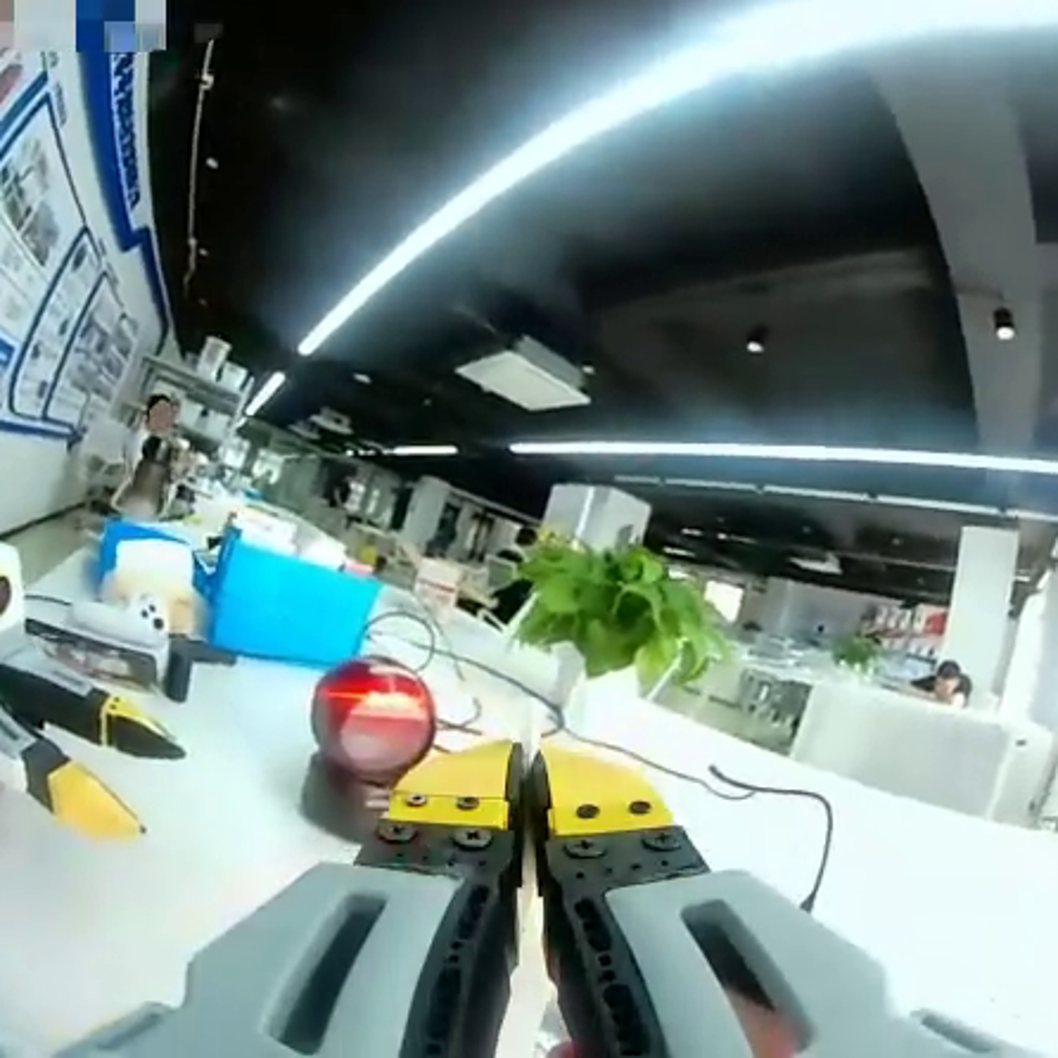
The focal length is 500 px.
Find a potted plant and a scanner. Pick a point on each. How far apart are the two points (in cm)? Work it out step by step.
Potted plant: pixel (617, 608), depth ≈ 74.3 cm
Scanner: pixel (181, 677), depth ≈ 36.4 cm
Gap across the image ≈ 45.4 cm
Depth gap = 74.3 - 36.4 = 37.9 cm
Distance = √(gap across the image² + depth gap²) = √(45.4² + 37.9²) = 59.1 cm
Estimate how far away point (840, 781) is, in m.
0.68
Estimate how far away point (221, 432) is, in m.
4.78
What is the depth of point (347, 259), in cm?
333.8
